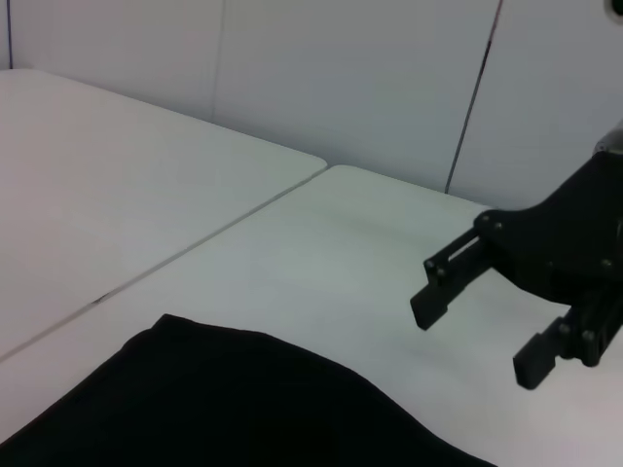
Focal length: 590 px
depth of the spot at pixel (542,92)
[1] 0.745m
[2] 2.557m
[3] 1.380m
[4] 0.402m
[1]
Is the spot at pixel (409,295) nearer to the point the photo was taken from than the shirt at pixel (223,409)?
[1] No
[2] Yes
[1]
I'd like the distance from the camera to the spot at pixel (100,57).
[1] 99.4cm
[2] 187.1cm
[1]
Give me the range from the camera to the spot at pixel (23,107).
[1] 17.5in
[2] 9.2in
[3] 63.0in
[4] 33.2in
[4]
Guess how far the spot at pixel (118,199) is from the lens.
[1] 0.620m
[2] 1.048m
[1]
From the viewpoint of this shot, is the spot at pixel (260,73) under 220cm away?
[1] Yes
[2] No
[1]
